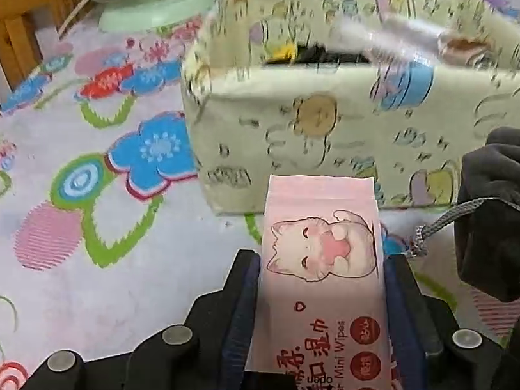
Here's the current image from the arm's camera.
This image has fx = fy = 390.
Determine the length of the cartoon cat @ (312, 249). Answer in cm. Return JSON.
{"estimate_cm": 3.3}

What distance separates the pale yellow cartoon-print fabric bin @ (401, 125) from the cartoon cat @ (312, 249) (cm)? Return JSON.
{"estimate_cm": 8.9}

